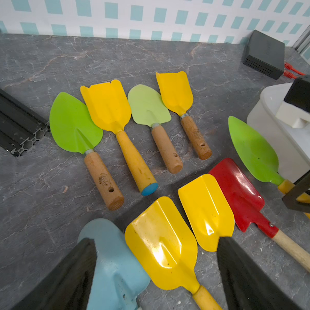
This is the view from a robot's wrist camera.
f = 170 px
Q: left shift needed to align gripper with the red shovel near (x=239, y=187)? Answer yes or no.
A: No.
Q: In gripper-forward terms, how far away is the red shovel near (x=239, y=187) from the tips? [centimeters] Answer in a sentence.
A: The approach depth from the fingertips to the red shovel near (x=239, y=187) is about 15.8 centimeters.
